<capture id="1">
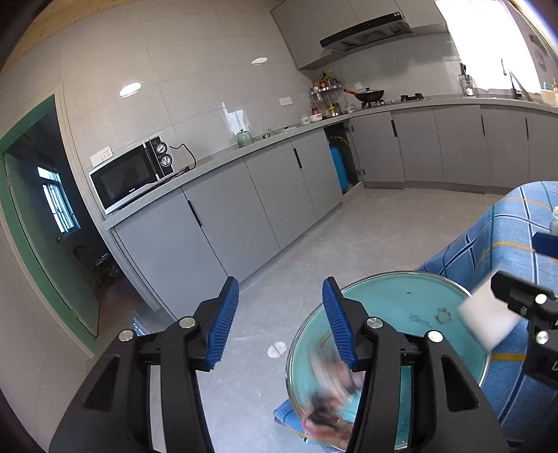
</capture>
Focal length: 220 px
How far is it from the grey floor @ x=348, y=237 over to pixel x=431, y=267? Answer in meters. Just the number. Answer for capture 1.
1.05

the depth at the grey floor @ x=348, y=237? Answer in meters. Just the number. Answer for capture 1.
1.45

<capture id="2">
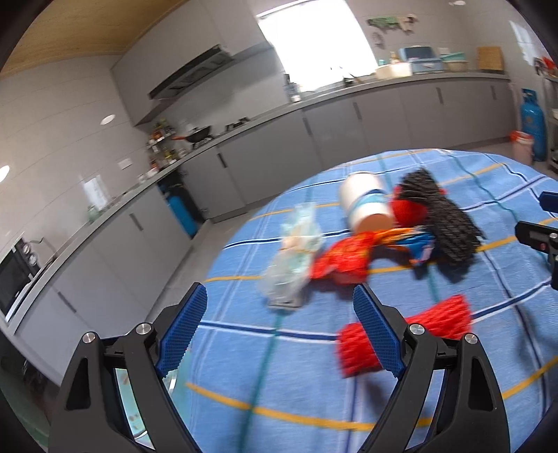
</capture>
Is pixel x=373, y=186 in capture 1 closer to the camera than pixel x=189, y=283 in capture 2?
No.

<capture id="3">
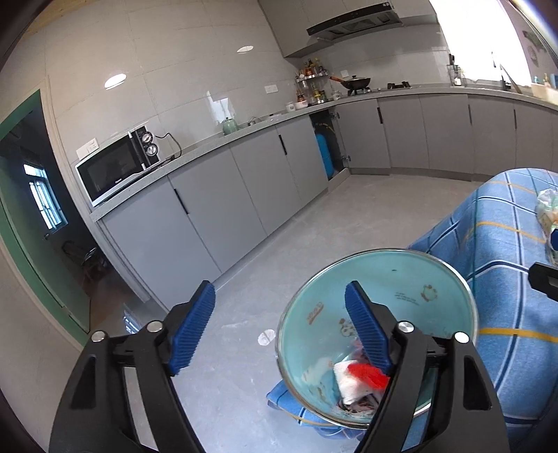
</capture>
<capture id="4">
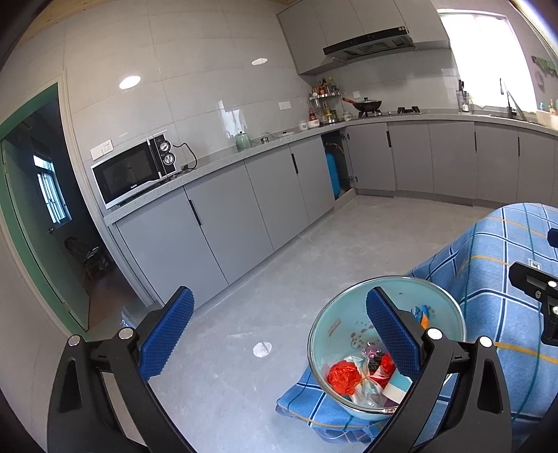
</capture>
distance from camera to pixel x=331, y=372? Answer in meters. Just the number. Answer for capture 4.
0.29

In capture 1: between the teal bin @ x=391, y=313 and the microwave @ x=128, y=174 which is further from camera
microwave

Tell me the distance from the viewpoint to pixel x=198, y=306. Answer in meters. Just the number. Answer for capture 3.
0.10

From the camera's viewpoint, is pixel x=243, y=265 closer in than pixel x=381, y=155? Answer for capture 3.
Yes.

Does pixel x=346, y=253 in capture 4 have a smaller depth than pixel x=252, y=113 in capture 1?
Yes.

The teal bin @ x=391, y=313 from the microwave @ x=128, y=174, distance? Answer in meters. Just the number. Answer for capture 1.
1.20

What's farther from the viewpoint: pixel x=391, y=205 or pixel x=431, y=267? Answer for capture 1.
pixel x=391, y=205

